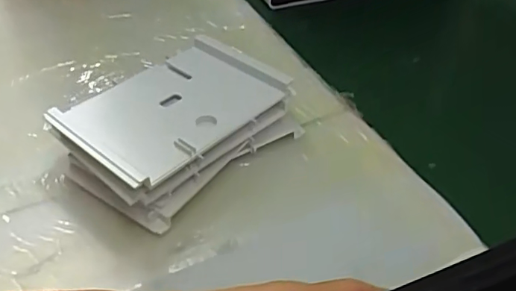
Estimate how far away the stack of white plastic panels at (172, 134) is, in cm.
47.2
